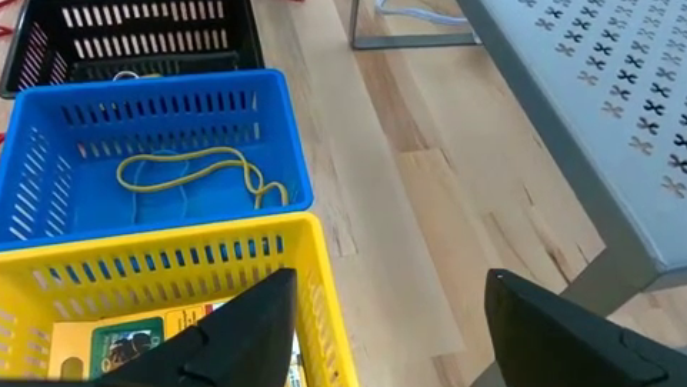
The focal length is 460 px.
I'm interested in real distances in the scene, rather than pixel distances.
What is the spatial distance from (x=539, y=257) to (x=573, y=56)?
0.538 ft

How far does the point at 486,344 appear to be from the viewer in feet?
0.838

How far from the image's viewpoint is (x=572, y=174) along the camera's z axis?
140mm

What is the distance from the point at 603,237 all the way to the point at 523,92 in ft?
0.189

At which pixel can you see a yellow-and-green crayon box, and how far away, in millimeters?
[119, 342], 225 millimeters

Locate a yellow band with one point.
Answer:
[189,174]

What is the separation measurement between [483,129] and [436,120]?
3.7 centimetres

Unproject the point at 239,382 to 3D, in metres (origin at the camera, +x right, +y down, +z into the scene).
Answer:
(-0.015, 0.028, 0.068)

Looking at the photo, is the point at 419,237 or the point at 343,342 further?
the point at 419,237

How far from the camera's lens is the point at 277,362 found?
0.286 feet

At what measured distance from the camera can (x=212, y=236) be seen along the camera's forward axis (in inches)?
8.67

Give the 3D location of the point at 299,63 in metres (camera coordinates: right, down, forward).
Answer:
(-0.037, -0.110, 0.397)

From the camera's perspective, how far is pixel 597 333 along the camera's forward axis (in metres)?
0.070

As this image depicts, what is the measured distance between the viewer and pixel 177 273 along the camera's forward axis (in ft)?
0.759

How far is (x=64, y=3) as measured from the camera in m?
0.336

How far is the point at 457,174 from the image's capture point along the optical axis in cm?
33.3

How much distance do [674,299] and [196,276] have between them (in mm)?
287

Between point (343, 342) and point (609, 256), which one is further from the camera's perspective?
point (343, 342)

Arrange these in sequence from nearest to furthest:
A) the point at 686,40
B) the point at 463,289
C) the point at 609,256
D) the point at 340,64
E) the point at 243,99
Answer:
the point at 609,256, the point at 686,40, the point at 463,289, the point at 243,99, the point at 340,64
